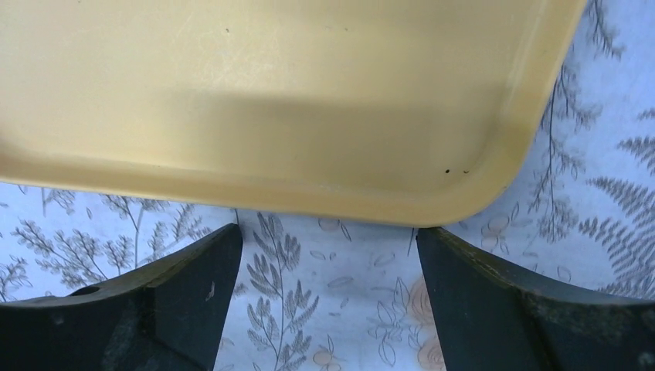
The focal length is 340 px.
The forward offset of the yellow tray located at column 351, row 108 from the gripper's fingertips along the tool axis is 2.4 cm.
The lateral shift required before the jaws line up with the yellow tray is 0.9 cm to the right.
